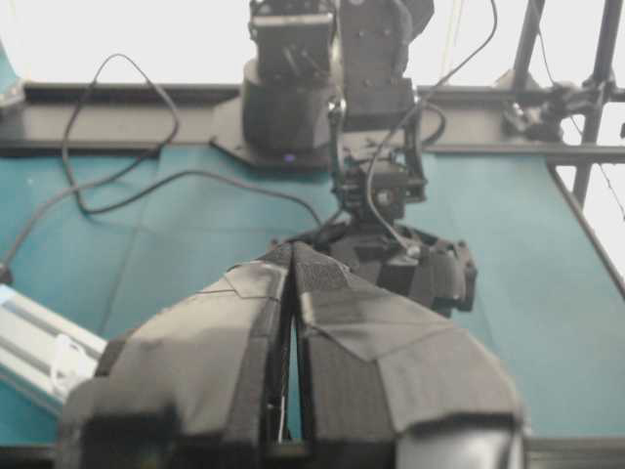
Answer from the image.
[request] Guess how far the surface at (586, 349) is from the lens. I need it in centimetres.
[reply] Its depth is about 51.0 cm.
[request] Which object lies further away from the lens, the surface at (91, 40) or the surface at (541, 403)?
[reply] I think the surface at (91, 40).
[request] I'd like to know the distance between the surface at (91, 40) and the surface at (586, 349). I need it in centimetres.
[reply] My estimate is 123.8 cm.
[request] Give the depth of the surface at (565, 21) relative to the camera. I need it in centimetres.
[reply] That's 104.9 cm.
